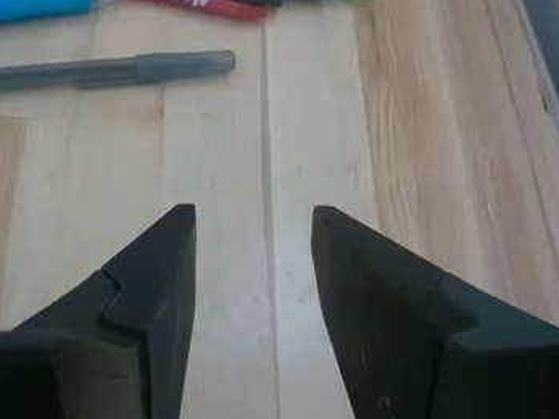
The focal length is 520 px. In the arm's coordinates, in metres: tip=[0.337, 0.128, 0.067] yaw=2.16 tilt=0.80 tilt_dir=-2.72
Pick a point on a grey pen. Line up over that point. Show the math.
Grey pen: pixel (29, 78)
Going straight down, the gripper lands at: (196, 283)
Error right in the picture: about -0.068 m
Error up in the picture: about 0.077 m
Picture right, in the arm's axes = (cos(yaw), sin(yaw)) = (cos(2.16), sin(2.16)) = (-0.556, 0.831)
Picture up, in the arm's axes = (-sin(yaw), cos(yaw)) = (-0.831, -0.556)
Move = error right * picture right + error up * picture up = -0.068 * (-0.556, 0.831) + 0.077 * (-0.831, -0.556) = (-0.026, -0.099) m
Target = tip + move = (0.337, 0.128) + (-0.026, -0.099) = (0.311, 0.029) m
Length of the move = sqrt((-0.026)^2 + (-0.099)^2) = 0.102 m
Already lined up (within 0.02 m)? 0.102 >= 0.02, so no
